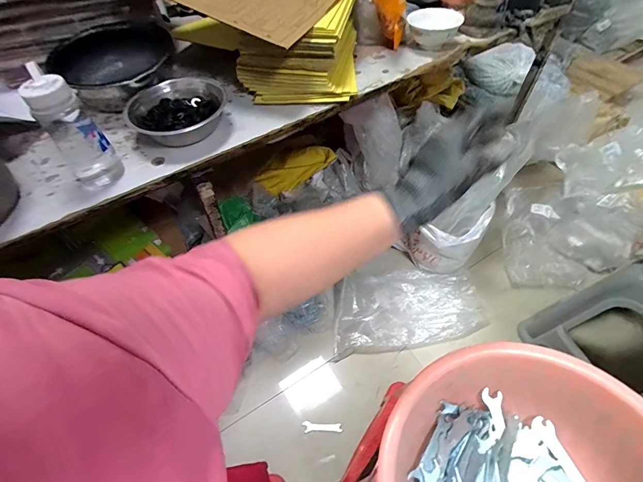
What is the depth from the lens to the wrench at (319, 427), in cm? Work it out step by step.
Edge pixels: (302, 427), (341, 426)
Physical span parallel to the image plane ≈ 11.4 cm
Apparent span = √((341 - 302)² + (427 - 426)²) = 39 px
Focal length ≈ 350 px
Distance = focal length · physical span / apparent span = 350 · 11.4 / 39 = 102.3 cm
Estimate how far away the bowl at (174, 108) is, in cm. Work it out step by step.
Edge pixels: (124, 117), (226, 102)
Physical span parallel to the image plane ≈ 19.6 cm
Apparent span = √((226 - 124)² + (117 - 102)²) = 103 px
Distance = focal length · physical span / apparent span = 350 · 19.6 / 103 = 66.6 cm
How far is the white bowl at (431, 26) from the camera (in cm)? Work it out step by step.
Edge pixels: (405, 19), (464, 19)
Physical span parallel to the image plane ≈ 14.6 cm
Apparent span = 464 - 405 = 59 px
Distance = focal length · physical span / apparent span = 350 · 14.6 / 59 = 86.6 cm
